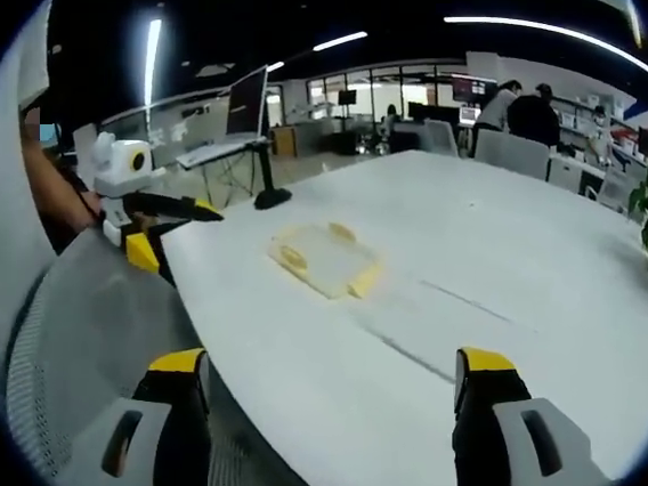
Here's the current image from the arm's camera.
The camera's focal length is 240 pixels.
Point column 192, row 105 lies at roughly 421.5 centimeters from the camera.
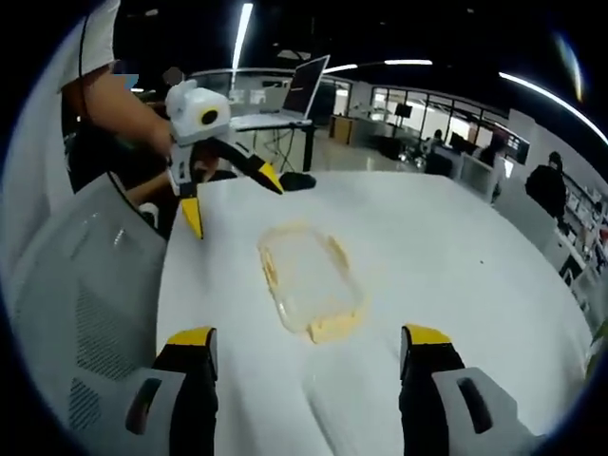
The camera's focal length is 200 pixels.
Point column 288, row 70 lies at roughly 404.7 centimeters from the camera.
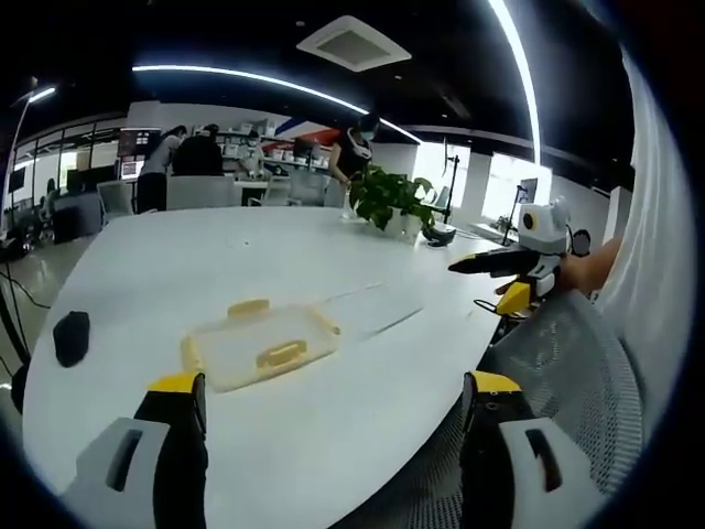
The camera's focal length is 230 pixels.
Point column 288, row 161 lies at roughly 468.9 centimeters from the camera.
